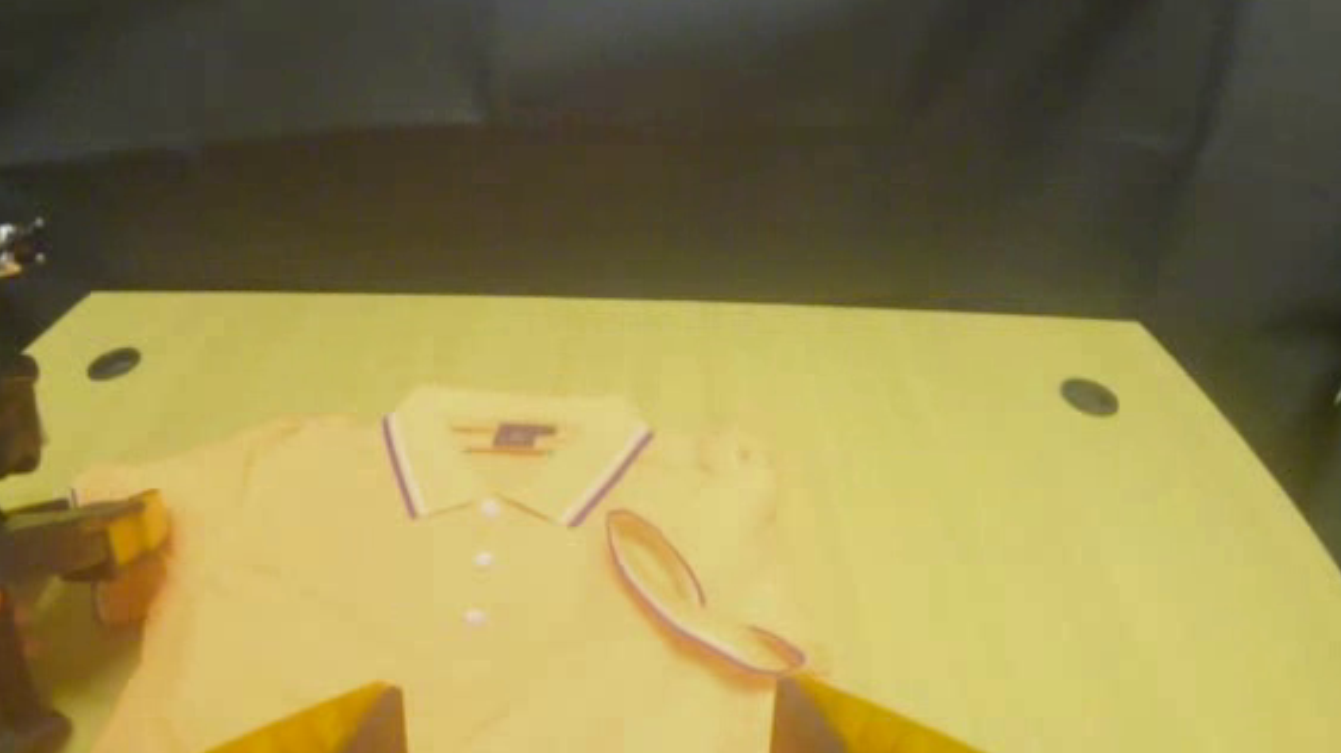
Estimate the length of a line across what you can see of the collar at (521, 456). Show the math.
Actual span ≈ 15.3 cm
Opposite edges: (390, 450), (630, 462)
Span in the image = √((630 - 390)² + (462 - 450)²) = 240 px
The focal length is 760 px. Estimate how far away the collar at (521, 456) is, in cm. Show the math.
Distance from the camera = focal length · actual span / span in the image = 760 · 15.3 / 240 = 48.5 cm
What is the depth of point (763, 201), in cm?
60.4
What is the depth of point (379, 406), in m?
0.528
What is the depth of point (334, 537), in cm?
40.8
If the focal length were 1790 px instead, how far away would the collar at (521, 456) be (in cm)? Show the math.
Distance from the camera = focal length · actual span / span in the image = 1790 · 15.3 / 240 = 114.1 cm
